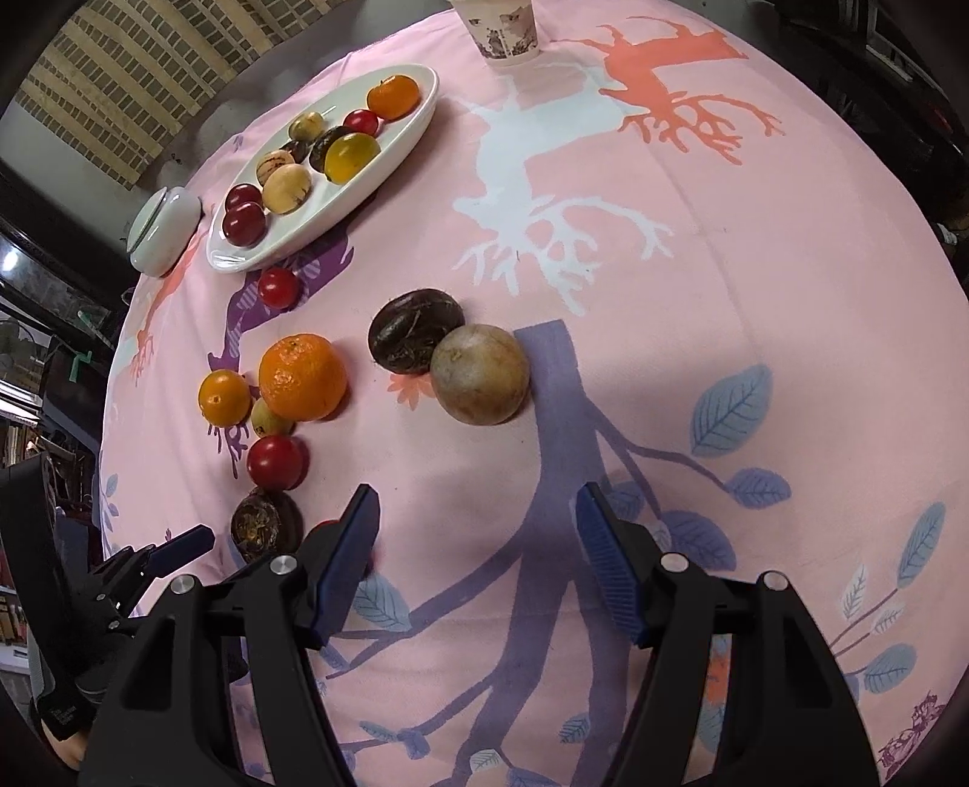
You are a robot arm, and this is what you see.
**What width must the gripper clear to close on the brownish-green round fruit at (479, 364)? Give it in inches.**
My estimate is 1.5 inches.

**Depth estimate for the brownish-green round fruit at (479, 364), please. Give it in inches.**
Somewhere near 5.4 inches.

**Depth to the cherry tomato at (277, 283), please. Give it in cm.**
That's 21.2 centimetres.

